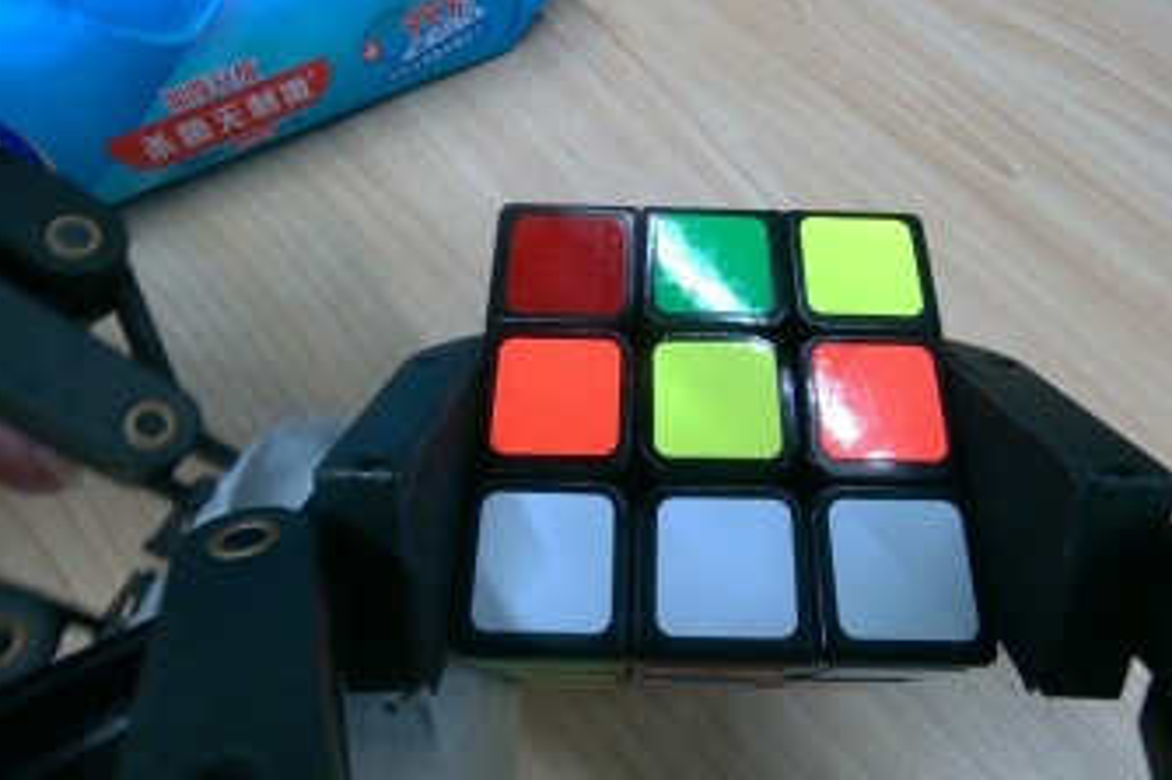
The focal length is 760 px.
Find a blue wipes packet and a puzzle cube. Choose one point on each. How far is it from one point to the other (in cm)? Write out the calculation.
Blue wipes packet: pixel (239, 47), depth ≈ 20.0 cm
Puzzle cube: pixel (722, 428), depth ≈ 7.7 cm
Gap across the image ≈ 14.4 cm
Depth gap = 20.0 − 7.7 = 12.3 cm
Distance = √(gap across the image² + depth gap²) = √(14.4² + 12.3²) = 18.9 cm
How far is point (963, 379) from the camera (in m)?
0.08
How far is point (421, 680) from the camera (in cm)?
6.6
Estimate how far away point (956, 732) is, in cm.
16.4
